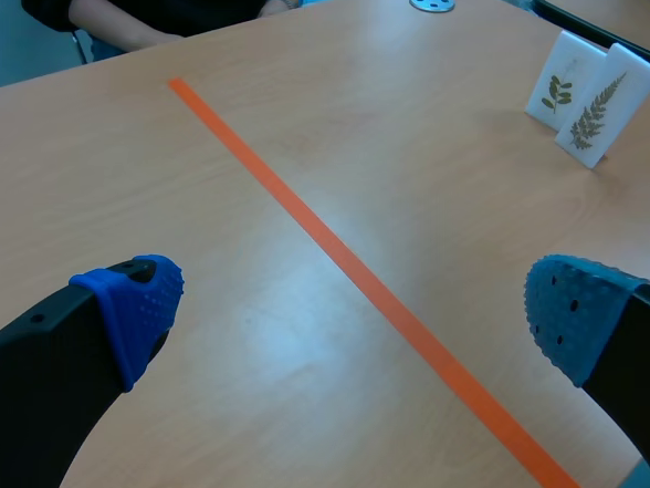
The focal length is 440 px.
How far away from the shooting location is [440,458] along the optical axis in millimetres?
278

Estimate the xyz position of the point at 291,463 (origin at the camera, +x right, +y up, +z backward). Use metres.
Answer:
(-0.021, -0.139, -0.271)

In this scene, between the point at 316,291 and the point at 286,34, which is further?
the point at 286,34

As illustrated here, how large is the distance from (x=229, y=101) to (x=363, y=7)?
0.956 ft

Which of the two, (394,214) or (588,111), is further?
(588,111)

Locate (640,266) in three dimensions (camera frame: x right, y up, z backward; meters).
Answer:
(0.278, -0.020, -0.382)

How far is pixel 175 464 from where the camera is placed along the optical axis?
0.876ft

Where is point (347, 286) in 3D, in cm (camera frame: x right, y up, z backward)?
(1.8, -3.4, -35.5)

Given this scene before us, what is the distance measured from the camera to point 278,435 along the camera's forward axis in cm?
28.1

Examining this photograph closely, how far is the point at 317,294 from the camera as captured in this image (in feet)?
1.141

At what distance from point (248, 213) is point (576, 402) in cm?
29.9

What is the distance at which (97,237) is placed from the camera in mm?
370

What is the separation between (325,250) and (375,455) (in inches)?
6.56

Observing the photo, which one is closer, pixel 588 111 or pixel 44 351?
pixel 44 351

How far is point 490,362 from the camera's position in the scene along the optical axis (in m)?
0.320

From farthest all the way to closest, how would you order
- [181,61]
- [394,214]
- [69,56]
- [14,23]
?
[69,56] → [14,23] → [181,61] → [394,214]

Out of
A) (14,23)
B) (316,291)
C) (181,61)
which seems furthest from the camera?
(14,23)

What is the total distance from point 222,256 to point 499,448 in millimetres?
251

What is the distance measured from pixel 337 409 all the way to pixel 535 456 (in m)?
0.133

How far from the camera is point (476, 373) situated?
314 mm

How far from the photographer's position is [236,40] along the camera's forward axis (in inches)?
22.56

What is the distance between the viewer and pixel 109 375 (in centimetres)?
8.8

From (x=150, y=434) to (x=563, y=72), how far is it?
0.522 metres
